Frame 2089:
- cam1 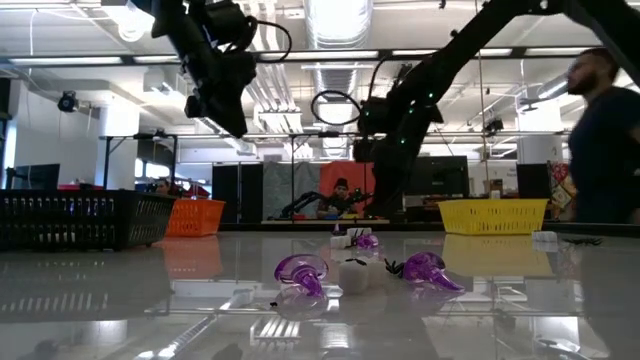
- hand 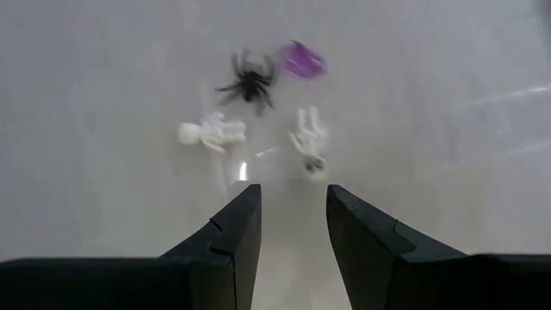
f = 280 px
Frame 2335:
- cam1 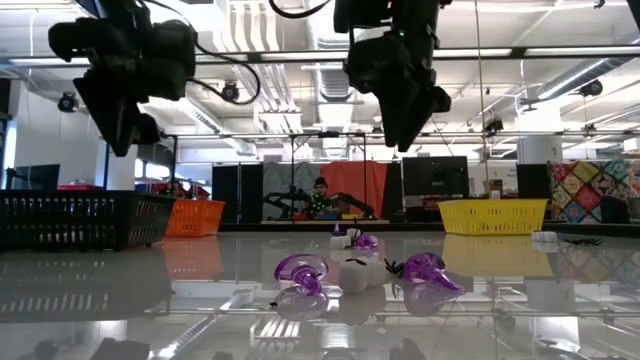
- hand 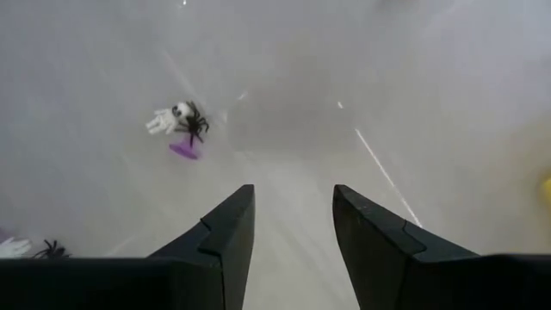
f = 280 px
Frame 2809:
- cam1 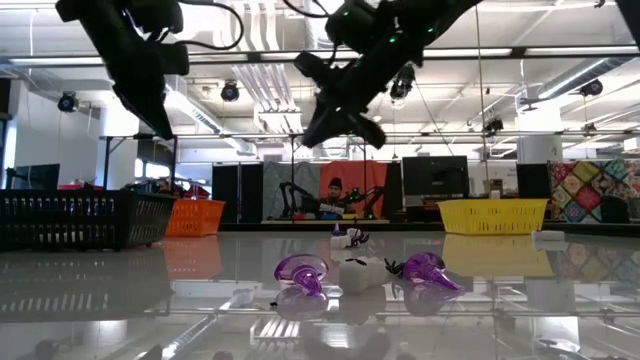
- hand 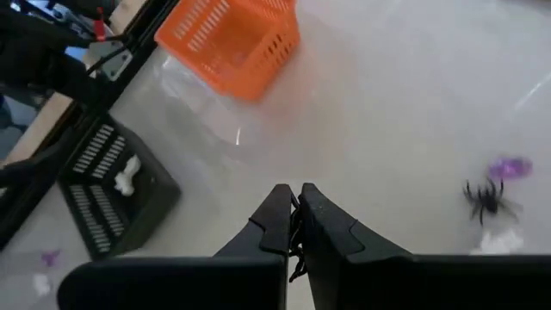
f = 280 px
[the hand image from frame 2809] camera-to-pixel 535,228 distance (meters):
0.18
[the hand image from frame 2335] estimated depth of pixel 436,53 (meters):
0.20
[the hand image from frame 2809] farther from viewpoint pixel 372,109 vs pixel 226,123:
pixel 226,123
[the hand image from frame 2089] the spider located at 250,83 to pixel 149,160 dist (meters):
0.07
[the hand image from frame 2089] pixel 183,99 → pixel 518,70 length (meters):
0.17
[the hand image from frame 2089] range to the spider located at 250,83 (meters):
0.15
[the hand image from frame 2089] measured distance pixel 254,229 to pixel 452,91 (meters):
0.12
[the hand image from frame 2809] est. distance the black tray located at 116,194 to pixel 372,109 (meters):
0.33
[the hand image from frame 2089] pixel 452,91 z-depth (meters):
0.14
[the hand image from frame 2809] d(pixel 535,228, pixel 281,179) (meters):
0.19
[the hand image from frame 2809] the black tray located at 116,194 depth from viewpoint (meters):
0.37
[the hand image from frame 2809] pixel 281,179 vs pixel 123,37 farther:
pixel 123,37
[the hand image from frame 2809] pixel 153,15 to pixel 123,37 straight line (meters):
0.06
